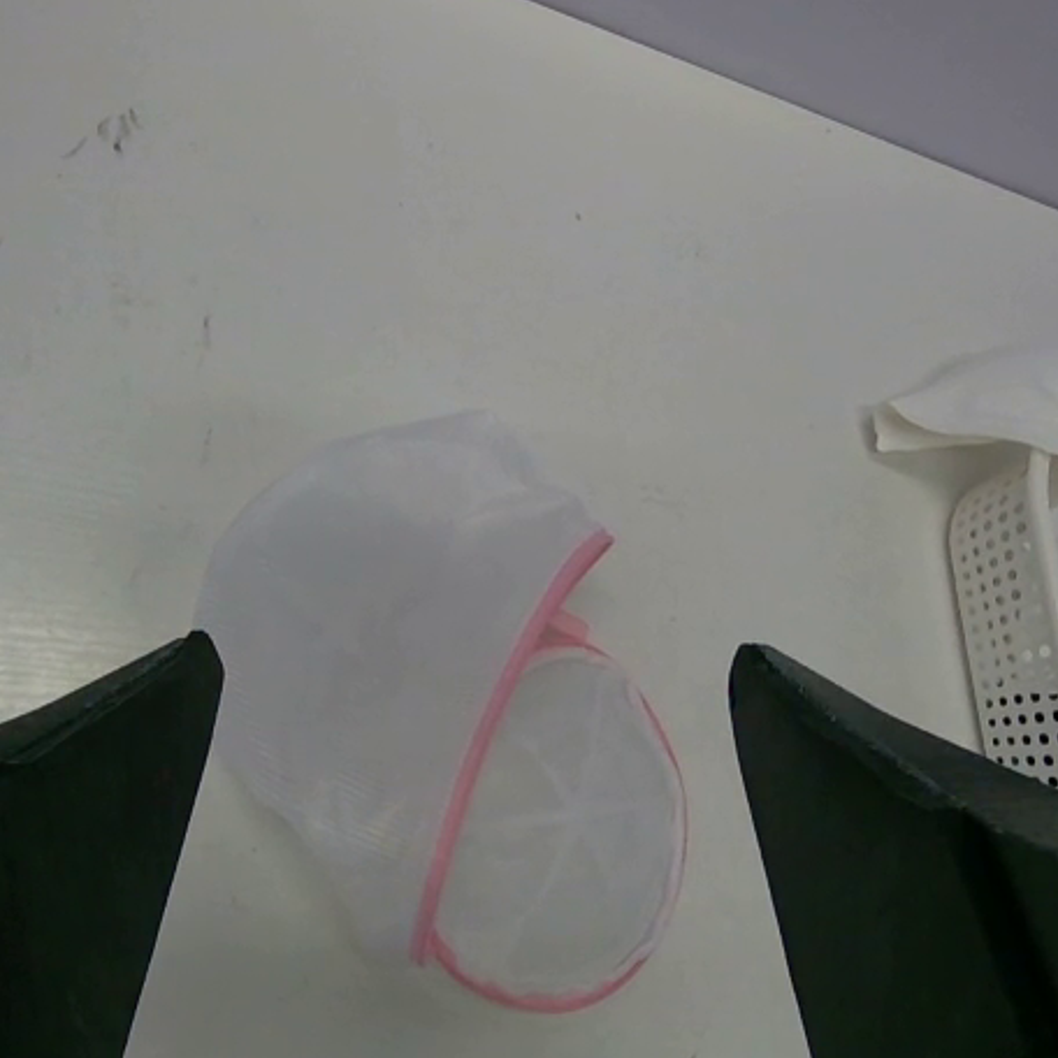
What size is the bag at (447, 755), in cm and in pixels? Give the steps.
Physical span ≈ 26.9 cm
Edge pixels: (354, 439), (522, 1009)
Span in the image = sqrt((522 - 354)^2 + (1009 - 439)^2) = 594 px
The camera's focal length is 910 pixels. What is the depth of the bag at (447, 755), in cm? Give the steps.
Depth = focal length * physical span / span in the image = 910 * 26.9 / 594 = 41.2 cm
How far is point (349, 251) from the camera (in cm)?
45.8
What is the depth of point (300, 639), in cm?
39.8
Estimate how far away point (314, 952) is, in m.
0.37
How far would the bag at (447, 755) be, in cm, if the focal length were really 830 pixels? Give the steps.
Depth = focal length * physical span / span in the image = 830 * 26.9 / 594 = 37.6 cm
